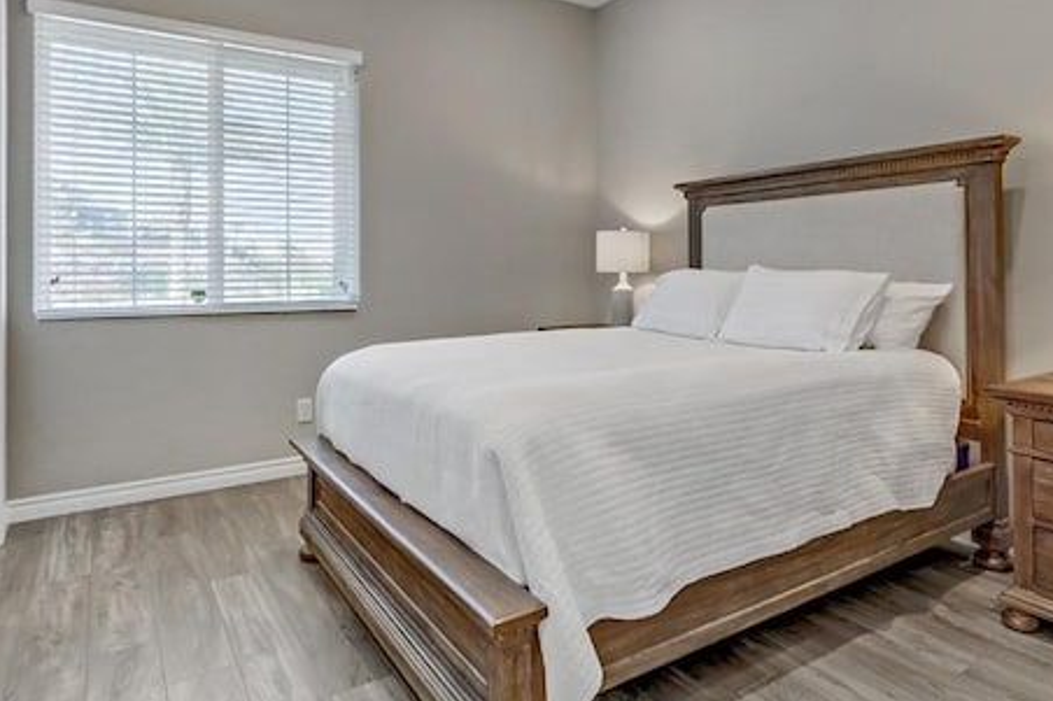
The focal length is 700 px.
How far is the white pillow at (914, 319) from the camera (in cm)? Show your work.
Edge pixels: (865, 344), (953, 284)
Actual size ≈ 42.8 cm
Size in pixels = √((953 - 865)² + (344 - 284)²) = 107 px
Depth = focal length · actual size / size in pixels = 700 · 42.8 / 107 = 280.0 cm
